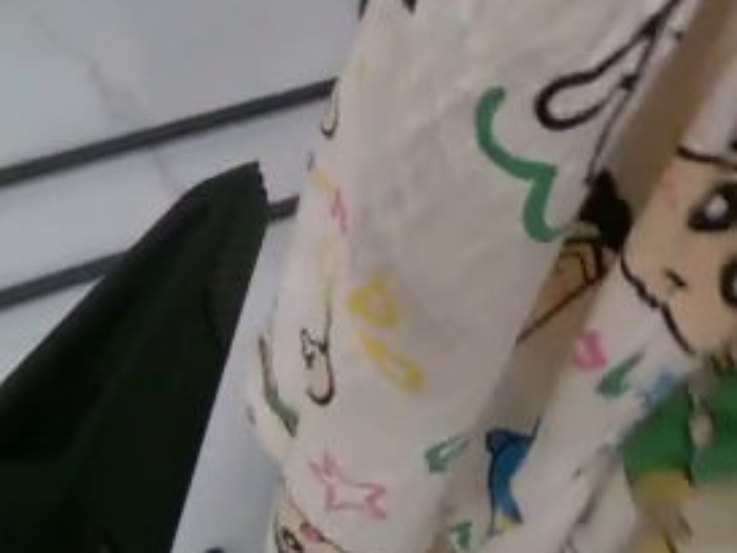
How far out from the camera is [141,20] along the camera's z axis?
1123mm

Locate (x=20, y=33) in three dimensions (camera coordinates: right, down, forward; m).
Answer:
(-0.399, -0.286, 1.102)

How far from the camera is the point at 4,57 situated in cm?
108.5

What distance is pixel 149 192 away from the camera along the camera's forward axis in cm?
102.1

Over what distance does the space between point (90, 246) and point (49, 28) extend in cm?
30.1

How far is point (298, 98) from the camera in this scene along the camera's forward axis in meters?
1.085

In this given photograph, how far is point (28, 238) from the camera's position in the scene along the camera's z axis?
99.2cm

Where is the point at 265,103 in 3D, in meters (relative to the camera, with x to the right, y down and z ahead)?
(-0.117, -0.206, 1.078)

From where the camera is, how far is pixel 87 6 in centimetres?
112.6

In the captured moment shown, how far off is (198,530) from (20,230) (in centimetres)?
37.1

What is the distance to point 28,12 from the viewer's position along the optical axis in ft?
3.660

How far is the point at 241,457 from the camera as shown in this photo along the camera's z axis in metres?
0.888

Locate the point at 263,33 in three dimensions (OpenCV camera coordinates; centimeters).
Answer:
(-12.7, -30.5, 113.0)

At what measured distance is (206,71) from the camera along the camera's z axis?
109.9cm
